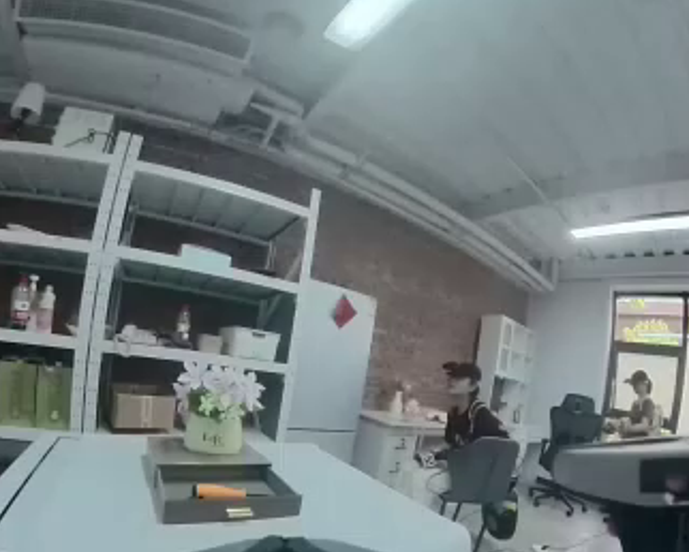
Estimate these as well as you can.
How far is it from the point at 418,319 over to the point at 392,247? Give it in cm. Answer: 72.1 centimetres
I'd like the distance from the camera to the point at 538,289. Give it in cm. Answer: 431.7 centimetres
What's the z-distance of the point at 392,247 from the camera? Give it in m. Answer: 3.095 metres
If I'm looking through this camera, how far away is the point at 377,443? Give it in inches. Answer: 81.3 inches
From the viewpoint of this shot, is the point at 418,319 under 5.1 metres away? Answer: yes
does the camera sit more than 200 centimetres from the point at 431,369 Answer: yes
